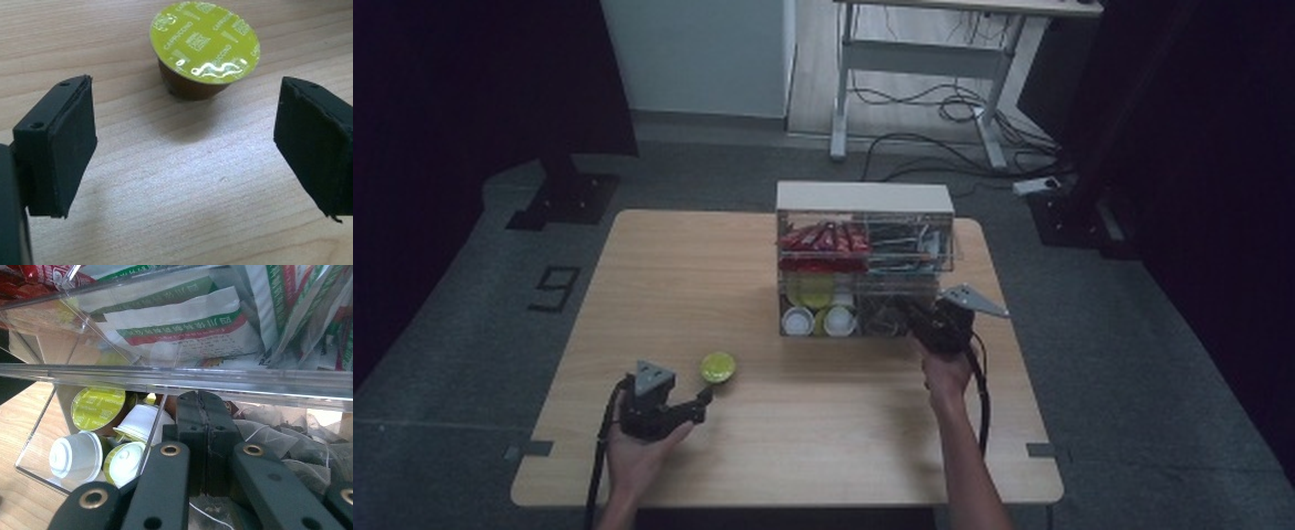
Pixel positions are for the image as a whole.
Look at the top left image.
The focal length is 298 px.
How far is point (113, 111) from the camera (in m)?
0.155
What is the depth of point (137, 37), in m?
0.185
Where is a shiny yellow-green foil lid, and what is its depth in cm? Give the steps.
Location: (204, 50)
Edge pixels: (153, 20), (256, 64)
Size in the image = √((256 − 153)² + (64 − 20)²) = 112 px
Physical size ≈ 5.3 cm
Depth = focal length × physical size ÷ size in the image = 298 × 5.3 ÷ 112 = 14.1 cm
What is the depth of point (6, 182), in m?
0.061
